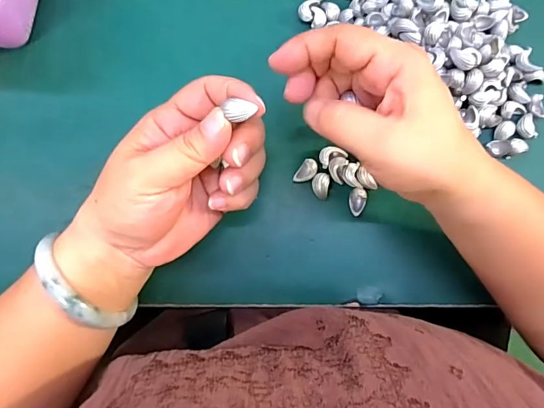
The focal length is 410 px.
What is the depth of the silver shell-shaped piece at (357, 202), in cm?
30.3
